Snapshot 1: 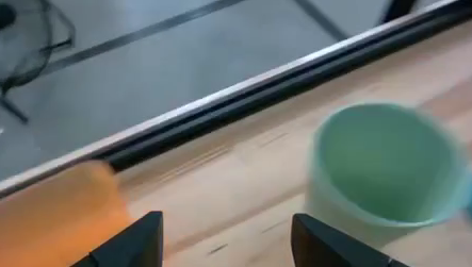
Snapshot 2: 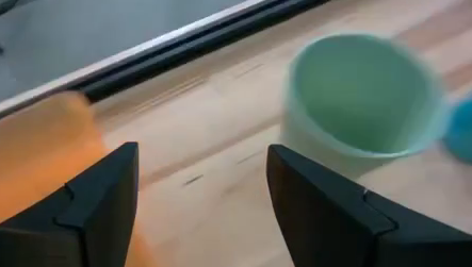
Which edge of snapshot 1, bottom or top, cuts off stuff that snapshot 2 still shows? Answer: bottom
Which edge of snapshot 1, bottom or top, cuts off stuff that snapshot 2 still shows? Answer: bottom
